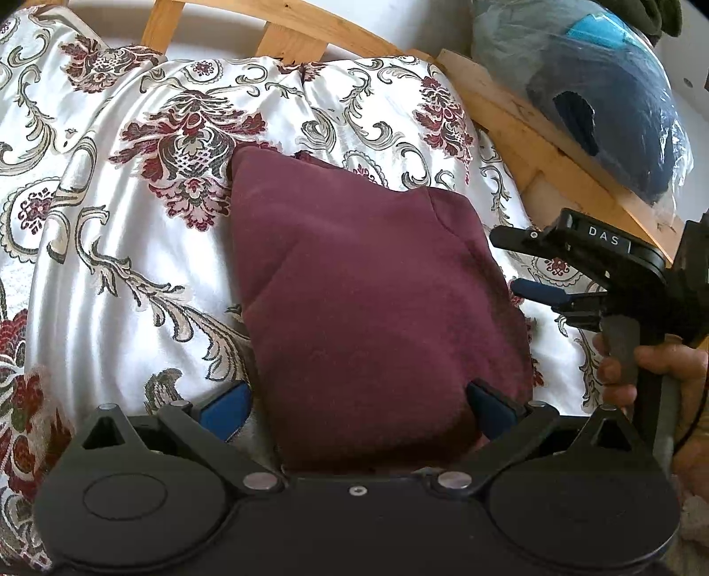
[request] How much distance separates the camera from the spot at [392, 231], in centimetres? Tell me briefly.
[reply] The depth of the spot at [392, 231] is 22.7 centimetres.
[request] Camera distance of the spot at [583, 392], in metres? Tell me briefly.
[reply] The distance from the camera to the spot at [583, 392] is 0.268 metres.
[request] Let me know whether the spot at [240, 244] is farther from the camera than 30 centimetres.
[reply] no
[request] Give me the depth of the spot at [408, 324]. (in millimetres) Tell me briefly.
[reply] The distance between the lens and the spot at [408, 324] is 165 millimetres.
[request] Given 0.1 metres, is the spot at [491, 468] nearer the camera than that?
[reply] yes
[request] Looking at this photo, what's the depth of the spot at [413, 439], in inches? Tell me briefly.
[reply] Along the camera's viewing axis, the spot at [413, 439] is 5.2 inches out.
